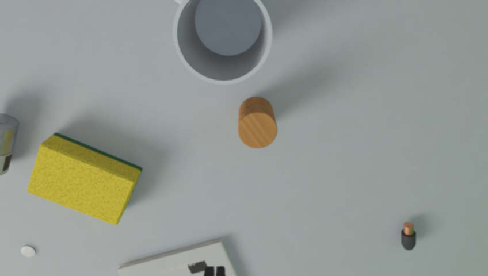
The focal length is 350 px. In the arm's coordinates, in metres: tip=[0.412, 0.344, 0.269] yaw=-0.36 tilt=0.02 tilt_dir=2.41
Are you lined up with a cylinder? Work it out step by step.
Cylinder: at (256, 122)
Where the gripper would land: (232, 99)
Error right in the picture ≈ 0.025 m
Error up in the picture ≈ -0.008 m
Picture right, in the arm's axes = (cos(yaw), sin(yaw)) = (cos(-0.36), sin(-0.36)) = (0.936, -0.352)
Picture up, in the arm's axes = (-sin(yaw), cos(yaw)) = (0.352, 0.936)
Move = error right * picture right + error up * picture up = 0.025 * (0.936, -0.352) + (-0.008) * (0.352, 0.936) = (0.021, -0.016) m
New position = tip + move = (0.412, 0.344) + (0.021, -0.016) = (0.433, 0.328) m
Length of the move = sqrt(0.021^2 + (-0.016)^2) = 0.026 m
Lined up (within 0.02 m)? 0.026 >= 0.02, so no
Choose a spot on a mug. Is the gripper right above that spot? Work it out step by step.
Mug: at (222, 38)
Where the gripper would land: (232, 99)
Error right in the picture ≈ -0.009 m
Error up in the picture ≈ 0.063 m
Picture right, in the arm's axes = (cos(yaw), sin(yaw)) = (cos(-0.36), sin(-0.36)) = (0.936, -0.352)
Picture up, in the arm's axes = (-sin(yaw), cos(yaw)) = (0.352, 0.936)
Move = error right * picture right + error up * picture up = -0.009 * (0.936, -0.352) + 0.063 * (0.352, 0.936) = (0.014, 0.062) m
New position = tip + move = (0.412, 0.344) + (0.014, 0.062) = (0.426, 0.406) m
Length of the move = sqrt(0.014^2 + 0.062^2) = 0.064 m
Lined up (within 0.02 m)? 0.064 >= 0.02, so no
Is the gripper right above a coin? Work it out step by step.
Coin: at (28, 250)
Where the gripper would land: (232, 99)
Error right in the picture ≈ -0.265 m
Error up in the picture ≈ -0.205 m
Picture right, in the arm's axes = (cos(yaw), sin(yaw)) = (cos(-0.36), sin(-0.36)) = (0.936, -0.352)
Picture up, in the arm's axes = (-sin(yaw), cos(yaw)) = (0.352, 0.936)
Move = error right * picture right + error up * picture up = -0.265 * (0.936, -0.352) + (-0.205) * (0.352, 0.936) = (-0.320, -0.099) m
New position = tip + move = (0.412, 0.344) + (-0.320, -0.099) = (0.092, 0.245) m
Length of the move = sqrt((-0.320)^2 + (-0.099)^2) = 0.335 m
Lined up (within 0.02 m)? 0.335 >= 0.02, so no
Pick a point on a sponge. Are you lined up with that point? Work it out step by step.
Sponge: at (83, 178)
Where the gripper would land: (232, 99)
Error right in the picture ≈ -0.158 m
Error up in the picture ≈ -0.080 m
Picture right, in the arm's axes = (cos(yaw), sin(yaw)) = (cos(-0.36), sin(-0.36)) = (0.936, -0.352)
Picture up, in the arm's axes = (-sin(yaw), cos(yaw)) = (0.352, 0.936)
Move = error right * picture right + error up * picture up = -0.158 * (0.936, -0.352) + (-0.080) * (0.352, 0.936) = (-0.176, -0.019) m
New position = tip + move = (0.412, 0.344) + (-0.176, -0.019) = (0.236, 0.325) m
Length of the move = sqrt((-0.176)^2 + (-0.019)^2) = 0.177 m
Lined up (within 0.02 m)? 0.177 >= 0.02, so no
